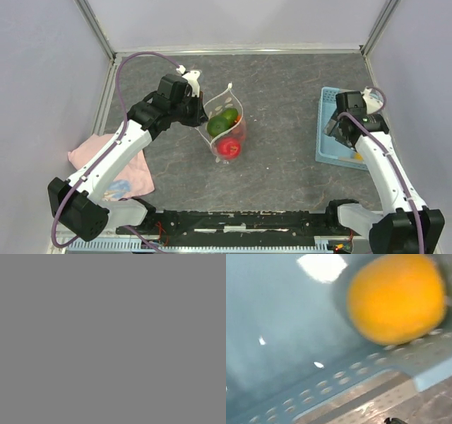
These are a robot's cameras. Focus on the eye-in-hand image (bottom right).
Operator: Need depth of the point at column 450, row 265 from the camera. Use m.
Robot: 0.235 m
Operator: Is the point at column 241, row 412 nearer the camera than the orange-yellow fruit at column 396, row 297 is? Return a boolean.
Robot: false
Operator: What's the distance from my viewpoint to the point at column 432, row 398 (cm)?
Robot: 30.7 cm
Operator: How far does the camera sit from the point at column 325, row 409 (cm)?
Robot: 21.9 cm
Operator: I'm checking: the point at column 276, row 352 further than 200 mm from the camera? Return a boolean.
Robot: true
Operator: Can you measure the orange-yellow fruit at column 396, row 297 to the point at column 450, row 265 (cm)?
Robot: 4.0 cm
